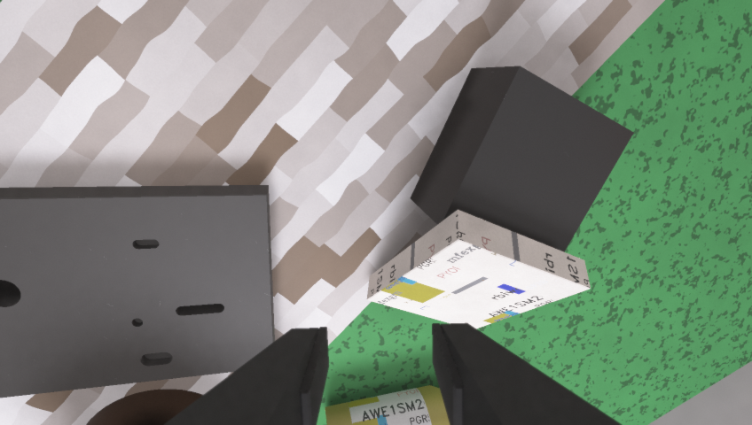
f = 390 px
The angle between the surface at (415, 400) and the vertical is 0 deg.
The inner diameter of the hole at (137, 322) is 5 mm.
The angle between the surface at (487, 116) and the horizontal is 90 deg.
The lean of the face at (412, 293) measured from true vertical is 49 deg.
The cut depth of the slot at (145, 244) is 5 mm.
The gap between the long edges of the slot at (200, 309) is 6 mm.
